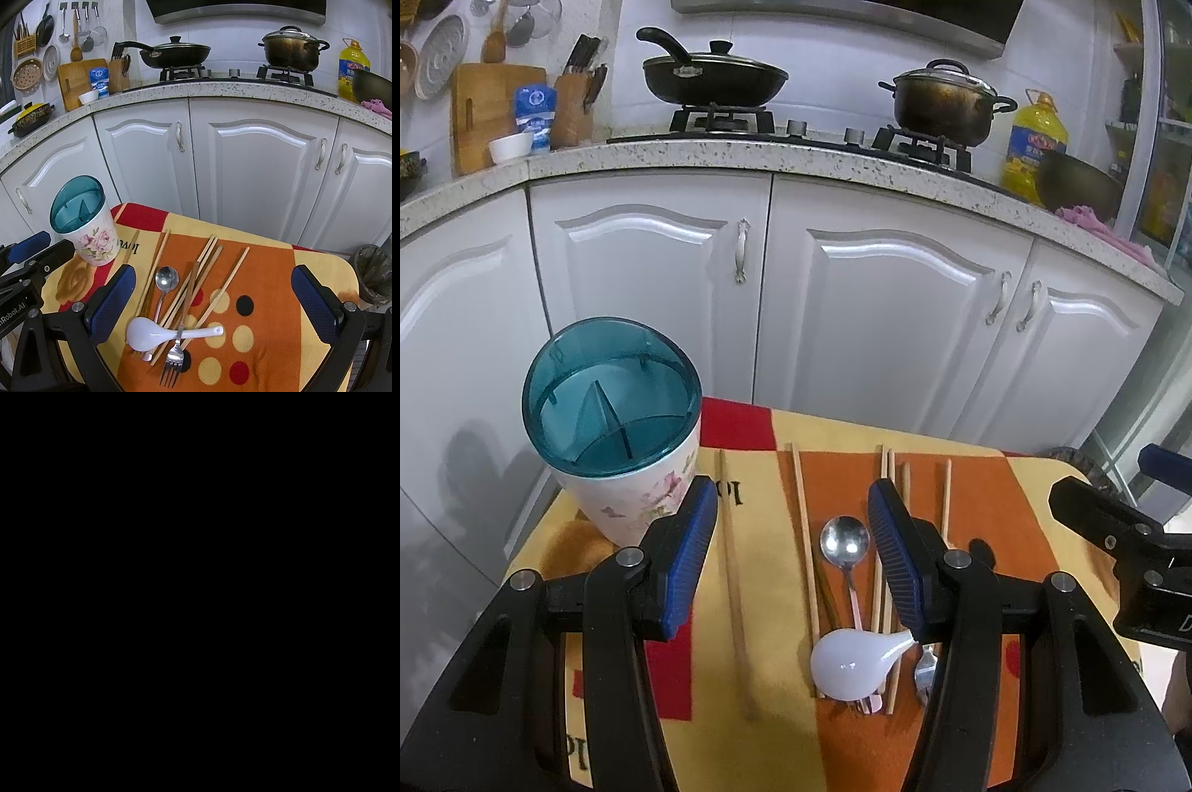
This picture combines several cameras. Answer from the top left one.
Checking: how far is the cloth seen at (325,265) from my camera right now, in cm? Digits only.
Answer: 26
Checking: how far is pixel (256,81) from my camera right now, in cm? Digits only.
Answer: 43
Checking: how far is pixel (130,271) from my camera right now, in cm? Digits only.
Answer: 10
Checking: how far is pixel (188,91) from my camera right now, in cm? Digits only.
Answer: 47
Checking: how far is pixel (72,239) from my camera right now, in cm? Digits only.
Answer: 25
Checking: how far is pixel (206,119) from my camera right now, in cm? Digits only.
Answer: 53
